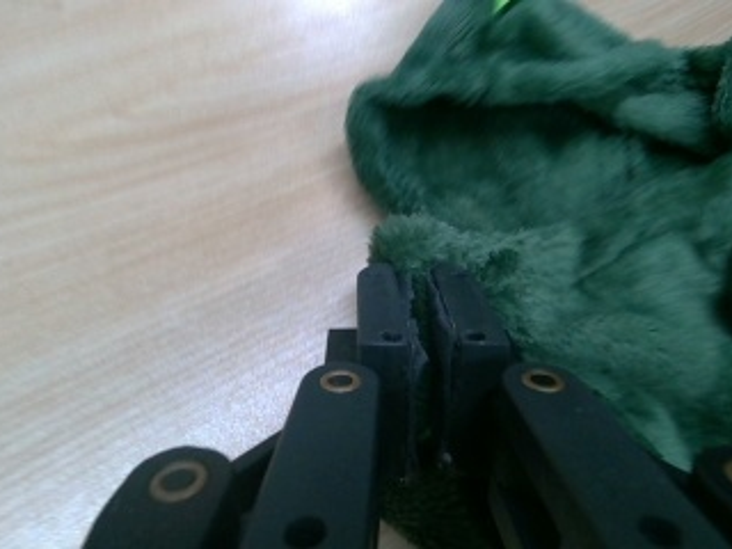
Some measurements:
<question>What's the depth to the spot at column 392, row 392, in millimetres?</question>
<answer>roughly 77mm</answer>
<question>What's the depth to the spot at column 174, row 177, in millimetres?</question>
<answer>roughly 135mm</answer>
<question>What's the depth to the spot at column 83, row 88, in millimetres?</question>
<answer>roughly 144mm</answer>
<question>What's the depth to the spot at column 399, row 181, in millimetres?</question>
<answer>roughly 131mm</answer>
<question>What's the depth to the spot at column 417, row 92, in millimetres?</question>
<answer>roughly 125mm</answer>
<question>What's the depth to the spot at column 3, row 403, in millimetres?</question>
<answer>roughly 108mm</answer>
